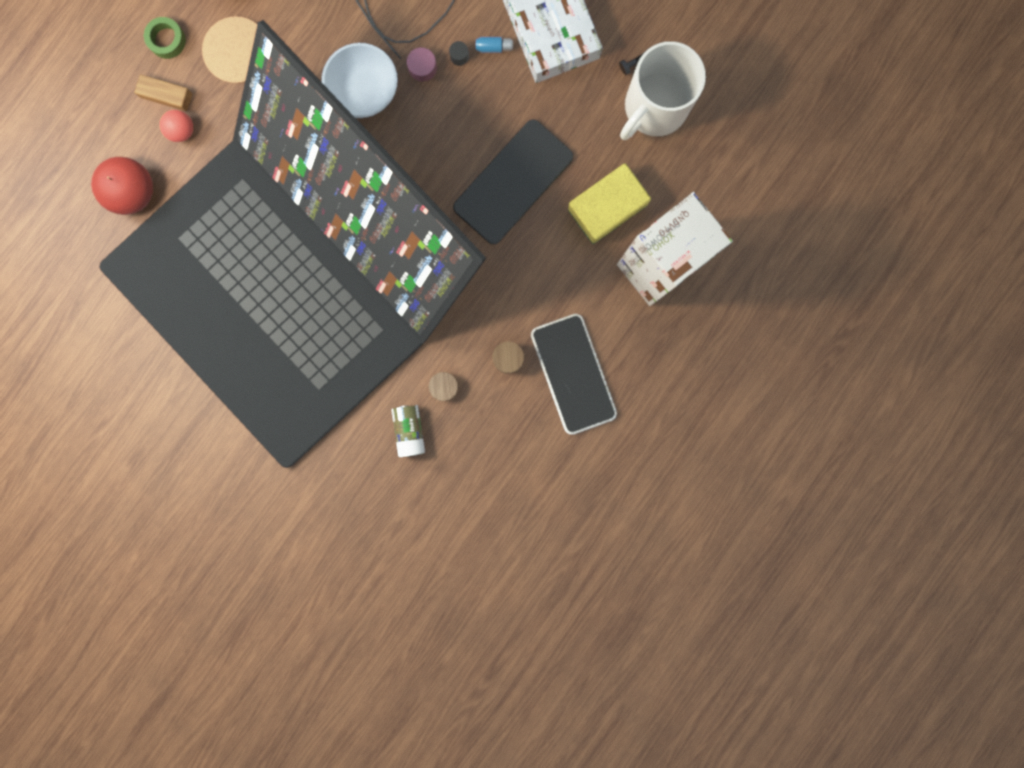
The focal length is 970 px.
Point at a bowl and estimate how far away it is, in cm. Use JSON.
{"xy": [361, 78], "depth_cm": 124.9}
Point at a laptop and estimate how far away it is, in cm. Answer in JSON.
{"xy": [294, 260], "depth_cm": 123.4}
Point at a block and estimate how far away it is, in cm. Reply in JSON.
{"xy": [163, 93], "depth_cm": 123.1}
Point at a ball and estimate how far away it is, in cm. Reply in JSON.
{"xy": [176, 125], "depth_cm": 121.3}
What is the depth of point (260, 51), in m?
1.08
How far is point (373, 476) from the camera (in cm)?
124.0
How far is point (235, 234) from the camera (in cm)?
123.6
